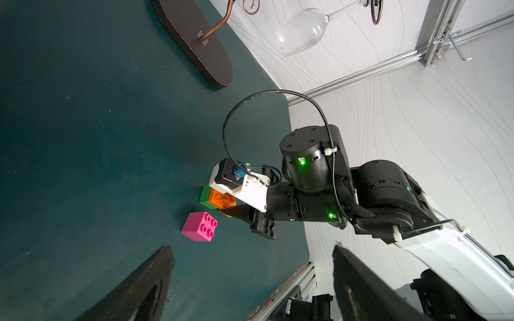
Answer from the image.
What's the approach-axis offset to the pink brick at (200, 224) from the fingertips, in inches? Use a full sentence.
Answer:
In the gripper's forward direction, the gap from the tips to the pink brick at (200, 224) measures 5.2 inches.
Left/right offset of the pink brick at (200, 224) with respect to the end effector, in inches? Use a full sentence.
Answer:
The lateral offset of the pink brick at (200, 224) from the gripper fingertips is 3.1 inches left.
State whether the green brick at (206, 197) appears left or right of the gripper. Use a full sentence.
Answer:
The side of the gripper that the green brick at (206, 197) is on is the left.
Teleop check — nudging the hand 14 inches forward, would it still be short of the green brick at (206, 197)?
Answer:
no
